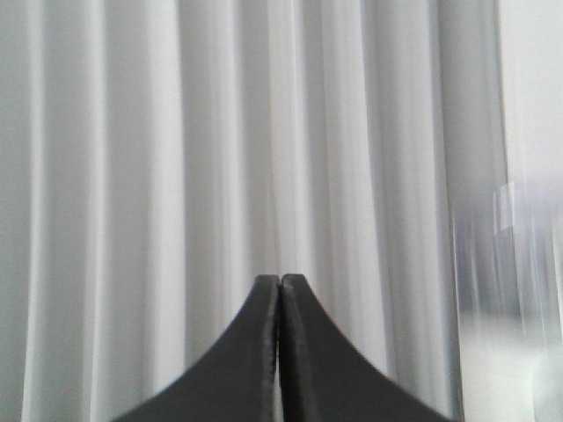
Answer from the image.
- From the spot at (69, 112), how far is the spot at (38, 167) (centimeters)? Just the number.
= 12.5
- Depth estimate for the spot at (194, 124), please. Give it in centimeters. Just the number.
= 88.0
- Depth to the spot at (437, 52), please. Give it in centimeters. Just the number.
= 87.0
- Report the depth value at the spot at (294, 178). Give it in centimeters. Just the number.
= 86.4
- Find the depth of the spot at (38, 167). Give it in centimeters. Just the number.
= 86.8
